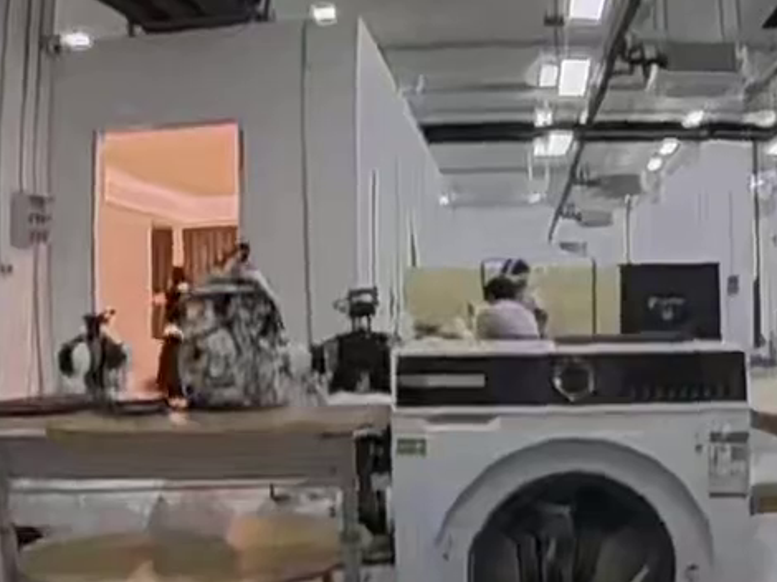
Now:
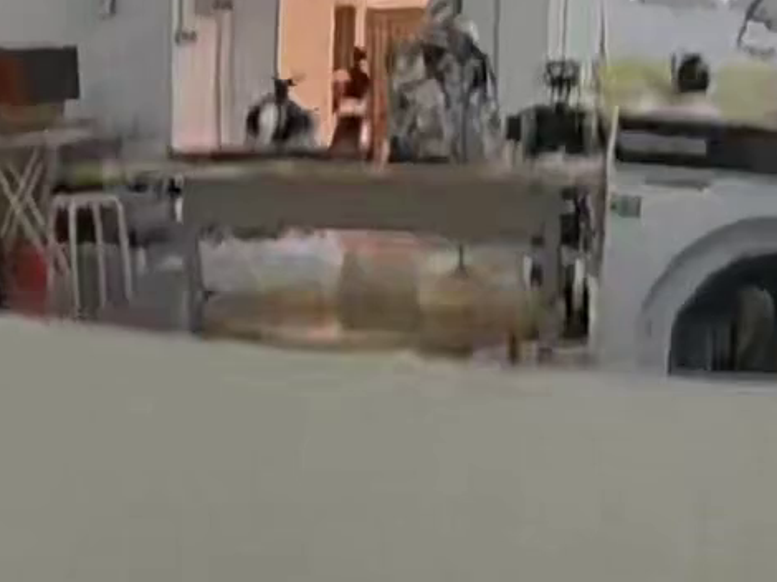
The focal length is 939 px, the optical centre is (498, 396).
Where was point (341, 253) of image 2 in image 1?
[152, 496]
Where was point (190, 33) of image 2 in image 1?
[7, 265]
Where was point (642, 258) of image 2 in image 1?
[432, 493]
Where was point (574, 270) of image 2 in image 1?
[384, 495]
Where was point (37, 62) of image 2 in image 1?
out of view
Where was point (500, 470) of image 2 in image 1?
out of view
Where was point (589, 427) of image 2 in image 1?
out of view
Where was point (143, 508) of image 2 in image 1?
out of view
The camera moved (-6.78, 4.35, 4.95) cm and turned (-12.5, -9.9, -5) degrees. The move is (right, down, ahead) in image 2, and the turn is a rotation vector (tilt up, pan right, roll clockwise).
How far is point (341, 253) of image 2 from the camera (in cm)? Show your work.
Same point in image 1: (152, 496)
Lens distortion: too large to triangulate
Estimated depth ≈ 210.3 cm
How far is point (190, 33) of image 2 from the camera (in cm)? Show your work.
Same point in image 1: (7, 265)
Lens distortion: too large to triangulate
Estimated depth ≈ 594.8 cm
